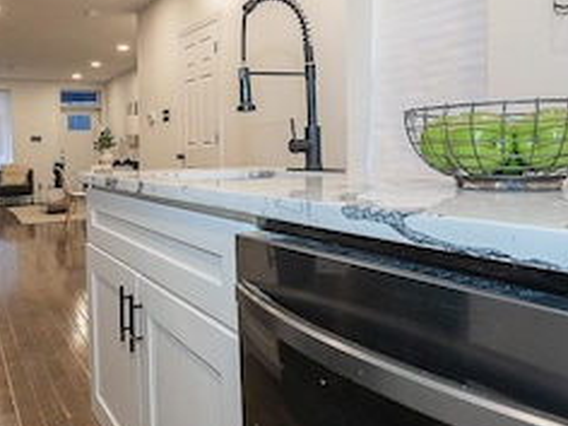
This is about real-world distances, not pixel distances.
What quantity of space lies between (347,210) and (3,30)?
22.8 feet

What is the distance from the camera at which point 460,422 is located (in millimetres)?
536

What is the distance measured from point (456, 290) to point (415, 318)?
6cm

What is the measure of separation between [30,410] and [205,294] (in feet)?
5.09

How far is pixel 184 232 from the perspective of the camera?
1135mm

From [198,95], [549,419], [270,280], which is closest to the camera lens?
[549,419]

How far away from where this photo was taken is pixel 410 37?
2.83 meters

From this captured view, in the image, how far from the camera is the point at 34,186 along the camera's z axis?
11083 millimetres

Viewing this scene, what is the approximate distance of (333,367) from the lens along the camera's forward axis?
68 centimetres

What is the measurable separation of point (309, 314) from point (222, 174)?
106cm

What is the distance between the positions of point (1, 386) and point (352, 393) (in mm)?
2244

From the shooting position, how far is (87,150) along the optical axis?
11872 millimetres

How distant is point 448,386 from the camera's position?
544 mm

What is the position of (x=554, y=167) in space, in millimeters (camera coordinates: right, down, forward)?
(378, -71, 883)

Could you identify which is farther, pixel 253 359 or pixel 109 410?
pixel 109 410

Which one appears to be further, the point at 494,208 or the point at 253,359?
the point at 253,359

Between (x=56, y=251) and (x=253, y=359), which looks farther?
(x=56, y=251)

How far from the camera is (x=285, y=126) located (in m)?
3.57

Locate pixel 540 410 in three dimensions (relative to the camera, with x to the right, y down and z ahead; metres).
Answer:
(0.19, 0.15, 0.48)

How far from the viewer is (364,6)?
298cm

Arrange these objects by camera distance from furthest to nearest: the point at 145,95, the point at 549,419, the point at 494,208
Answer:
1. the point at 145,95
2. the point at 494,208
3. the point at 549,419

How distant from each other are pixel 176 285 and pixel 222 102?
10.4 ft

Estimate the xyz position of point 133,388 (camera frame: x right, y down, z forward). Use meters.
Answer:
(-0.38, 0.43, 1.48)
